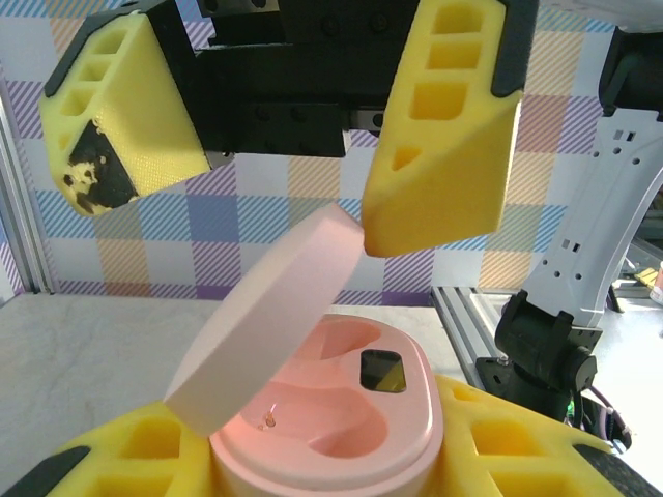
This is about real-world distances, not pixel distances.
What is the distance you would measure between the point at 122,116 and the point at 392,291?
0.68 meters

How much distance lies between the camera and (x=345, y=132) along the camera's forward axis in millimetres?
156

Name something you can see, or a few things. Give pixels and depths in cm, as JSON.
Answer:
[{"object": "pink charging case", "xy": [352, 409], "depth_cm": 7.0}]

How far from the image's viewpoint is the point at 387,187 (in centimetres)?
7.2

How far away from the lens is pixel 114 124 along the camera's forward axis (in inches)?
4.55

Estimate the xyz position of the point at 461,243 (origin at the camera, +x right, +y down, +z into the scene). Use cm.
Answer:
(24.2, -1.1, 72.5)

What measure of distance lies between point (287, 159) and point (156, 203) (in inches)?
9.58

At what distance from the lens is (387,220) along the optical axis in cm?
7.4

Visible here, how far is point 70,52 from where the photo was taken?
0.12 m

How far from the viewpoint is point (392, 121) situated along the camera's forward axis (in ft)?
0.26

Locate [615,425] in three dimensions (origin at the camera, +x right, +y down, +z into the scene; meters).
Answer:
(0.327, 0.197, 0.453)

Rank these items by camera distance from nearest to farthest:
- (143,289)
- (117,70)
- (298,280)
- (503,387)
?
(298,280)
(117,70)
(503,387)
(143,289)

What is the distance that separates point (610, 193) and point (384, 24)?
330 millimetres

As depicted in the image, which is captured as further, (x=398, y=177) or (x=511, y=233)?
(x=511, y=233)

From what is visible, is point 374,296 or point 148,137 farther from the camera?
point 374,296

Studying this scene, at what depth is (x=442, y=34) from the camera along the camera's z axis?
85mm

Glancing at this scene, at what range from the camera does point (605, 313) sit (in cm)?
68.6

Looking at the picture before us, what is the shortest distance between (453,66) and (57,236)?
831 mm
